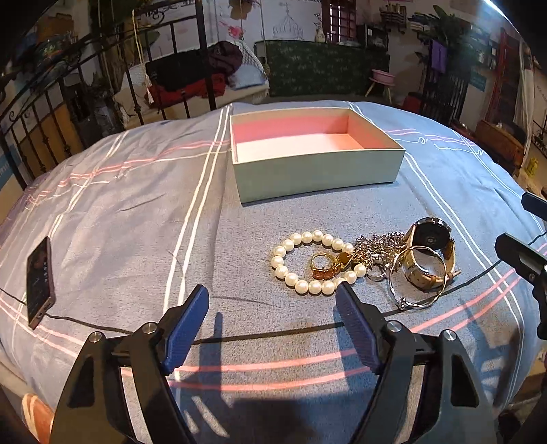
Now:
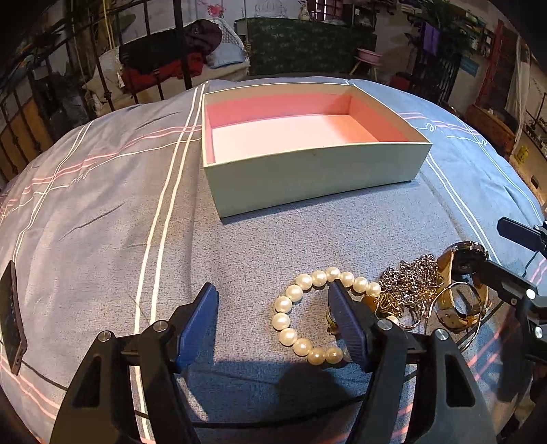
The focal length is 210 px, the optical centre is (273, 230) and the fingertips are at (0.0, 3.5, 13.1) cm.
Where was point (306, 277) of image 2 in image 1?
[297, 235]
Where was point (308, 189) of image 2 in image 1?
[308, 184]
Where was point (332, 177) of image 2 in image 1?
[326, 176]
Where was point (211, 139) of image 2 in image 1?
[235, 150]
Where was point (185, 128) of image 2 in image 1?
[214, 142]
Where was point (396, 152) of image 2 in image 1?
[372, 157]
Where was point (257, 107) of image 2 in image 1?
[272, 127]
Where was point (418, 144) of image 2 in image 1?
[393, 150]
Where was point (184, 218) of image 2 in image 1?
[214, 204]
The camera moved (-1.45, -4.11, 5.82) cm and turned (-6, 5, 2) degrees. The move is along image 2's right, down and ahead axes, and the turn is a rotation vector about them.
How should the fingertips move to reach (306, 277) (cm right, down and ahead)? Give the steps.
Same point in image 1: (297, 235)
Lens distortion: small
Corrected for the turn = (297, 235) rotated by (6, -5, -2) degrees = (278, 212)
Parallax in y = 212 - 277 = -65 px
Pixels from centre = 212 - 230 = -18 px
Depth = (focal length · move down - pixels from centre · move ahead) / parallax = (210 · (-4.11) - (-18) · 5.82) / (-65) = (-863.1 - (-104.76)) / (-65) = -758.34 / (-65) = 11.7 cm
Right of the camera = (x - centre x) · depth / focal length = (306 - 273) · 11.7 / 210 = 1.8 cm
Down from the camera = (y - centre y) · depth / focal length = (277 - 230) · 11.7 / 210 = 2.6 cm
Offset = (right, down, depth) - fingertips = (1.8, 2.6, 11.7) - (0.0, 3.5, 13.1) = (1.8, -0.9, -1.4) cm
Between the fingers? maybe
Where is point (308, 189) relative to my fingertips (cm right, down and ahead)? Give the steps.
Same point in image 1: (308, 184)
Lens distortion: small
Corrected for the turn = (308, 184) rotated by (6, -5, -2) degrees = (288, 160)
Parallax in y = 160 - 189 = -29 px
Pixels from centre = 160 - 230 = -70 px
Depth = (focal length · move down - pixels from centre · move ahead) / parallax = (210 · (-4.11) - (-70) · 5.82) / (-29) = (-863.1 - (-407.4)) / (-29) = -455.7 / (-29) = 15.7 cm
Right of the camera = (x - centre x) · depth / focal length = (308 - 273) · 15.7 / 210 = 2.6 cm
Down from the camera = (y - centre y) · depth / focal length = (189 - 230) · 15.7 / 210 = -3.1 cm
Offset = (right, down, depth) - fingertips = (2.6, -3.1, 15.7) - (0.0, 3.5, 13.1) = (2.6, -6.6, 2.6) cm
Between the fingers? no
